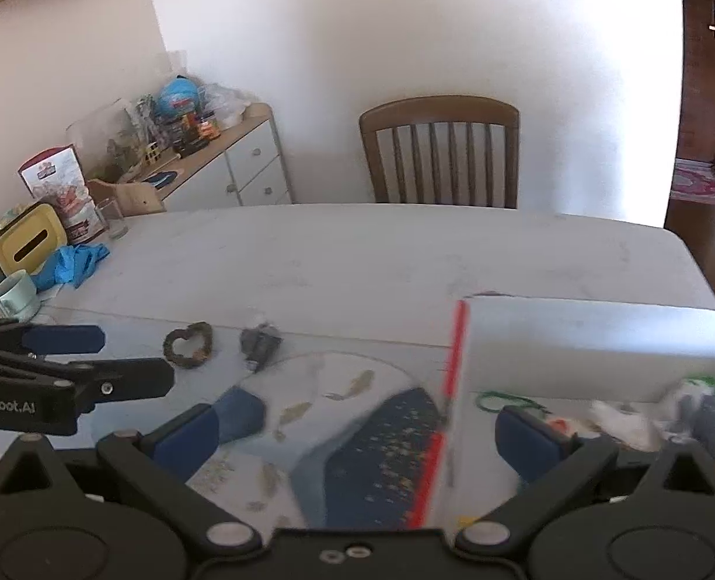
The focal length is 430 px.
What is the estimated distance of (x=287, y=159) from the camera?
1.433 m

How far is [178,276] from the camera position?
0.636m

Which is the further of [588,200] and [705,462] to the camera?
[588,200]

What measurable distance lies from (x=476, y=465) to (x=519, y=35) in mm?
1125

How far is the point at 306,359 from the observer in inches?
17.71

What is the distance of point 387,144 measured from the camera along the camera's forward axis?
1223 mm

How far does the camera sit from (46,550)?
4.0cm

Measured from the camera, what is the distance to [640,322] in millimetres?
279

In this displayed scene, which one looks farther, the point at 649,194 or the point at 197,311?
the point at 649,194

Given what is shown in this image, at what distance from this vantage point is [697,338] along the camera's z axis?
26.6 cm

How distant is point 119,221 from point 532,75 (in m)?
1.112

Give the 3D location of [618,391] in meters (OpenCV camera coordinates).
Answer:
(0.227, 0.086, 0.322)

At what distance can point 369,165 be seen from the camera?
124.2cm

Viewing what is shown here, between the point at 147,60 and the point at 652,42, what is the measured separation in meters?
1.549

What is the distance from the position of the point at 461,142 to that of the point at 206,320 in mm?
938

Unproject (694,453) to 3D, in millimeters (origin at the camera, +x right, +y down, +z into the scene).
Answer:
(69, 32, 64)

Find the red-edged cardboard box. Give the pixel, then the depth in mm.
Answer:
(602,330), 295 mm

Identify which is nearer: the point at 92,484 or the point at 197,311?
the point at 92,484
